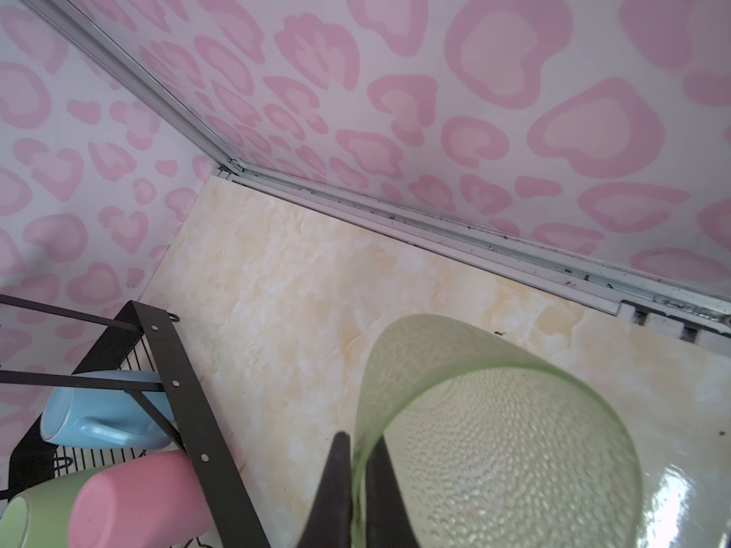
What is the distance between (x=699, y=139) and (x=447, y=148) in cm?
15.7

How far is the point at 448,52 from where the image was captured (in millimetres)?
199

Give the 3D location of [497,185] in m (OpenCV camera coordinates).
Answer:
(0.123, -0.077, 0.292)

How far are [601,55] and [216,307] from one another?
1.528 feet

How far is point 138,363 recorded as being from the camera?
1.452ft

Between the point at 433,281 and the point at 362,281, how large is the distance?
3.26 inches

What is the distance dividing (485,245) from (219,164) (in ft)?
1.687

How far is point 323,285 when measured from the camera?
1.235ft

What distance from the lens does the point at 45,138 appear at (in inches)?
16.03

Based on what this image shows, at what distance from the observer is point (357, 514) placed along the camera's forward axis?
7.1 centimetres

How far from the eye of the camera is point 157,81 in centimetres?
46.4

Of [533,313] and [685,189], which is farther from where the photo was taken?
[533,313]

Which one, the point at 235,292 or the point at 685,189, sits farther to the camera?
the point at 235,292

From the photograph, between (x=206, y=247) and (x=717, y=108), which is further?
(x=206, y=247)

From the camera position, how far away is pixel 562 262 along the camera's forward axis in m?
0.320

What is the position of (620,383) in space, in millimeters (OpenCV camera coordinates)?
(189, 76, 234)

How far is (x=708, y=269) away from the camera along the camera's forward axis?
0.249 metres

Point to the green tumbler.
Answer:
[512, 451]
